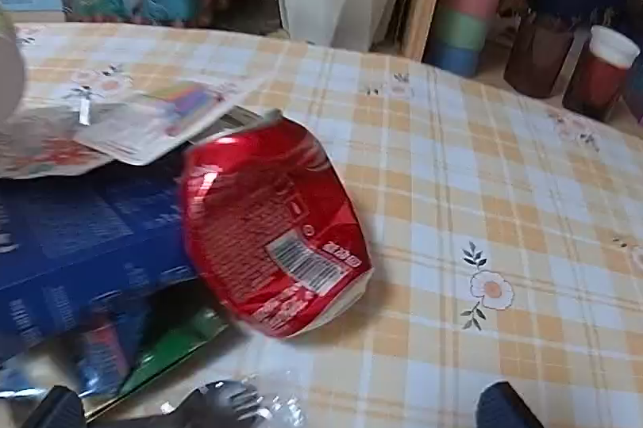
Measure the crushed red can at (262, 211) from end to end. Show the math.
Physical size: about 9.5 cm
Edges: (228, 132), (314, 329)
Size in the image = sqrt((314 - 228)^2 + (329 - 132)^2) = 215 px
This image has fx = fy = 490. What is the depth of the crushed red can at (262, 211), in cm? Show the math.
Depth = focal length * physical size / size in the image = 490 * 9.5 / 215 = 21.7 cm
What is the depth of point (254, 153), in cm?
21.1
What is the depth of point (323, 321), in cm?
22.2
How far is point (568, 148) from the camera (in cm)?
40.9
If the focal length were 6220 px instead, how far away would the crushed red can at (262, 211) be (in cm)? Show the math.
Depth = focal length * physical size / size in the image = 6220 * 9.5 / 215 = 274.8 cm
